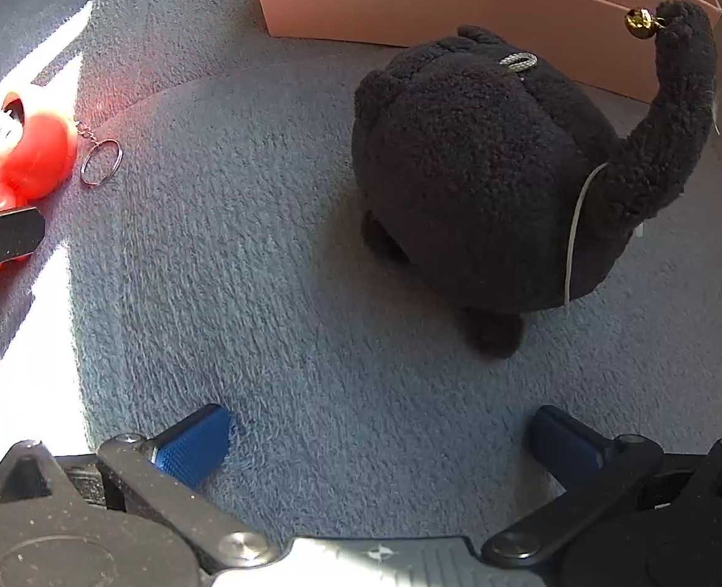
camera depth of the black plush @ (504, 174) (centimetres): 11.5
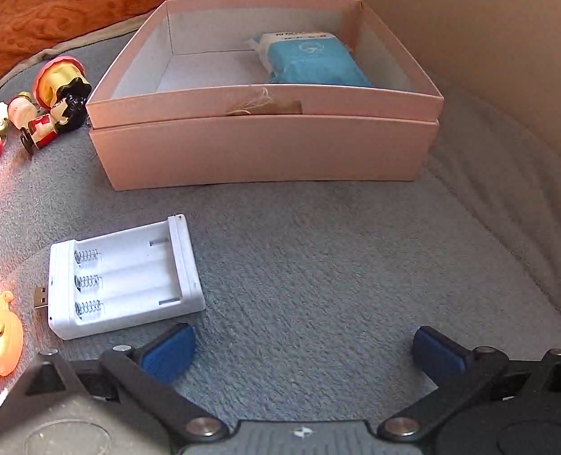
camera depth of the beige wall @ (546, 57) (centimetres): 19.4
